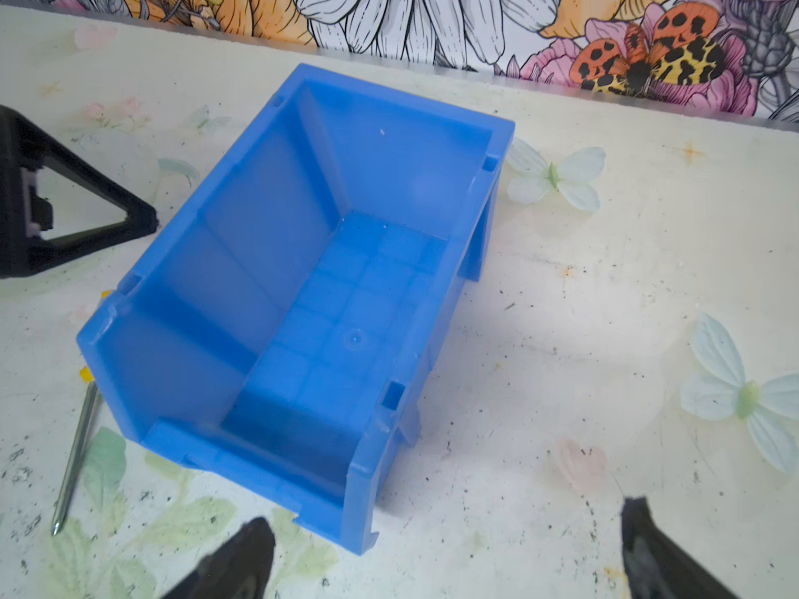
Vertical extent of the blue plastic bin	11.4 cm
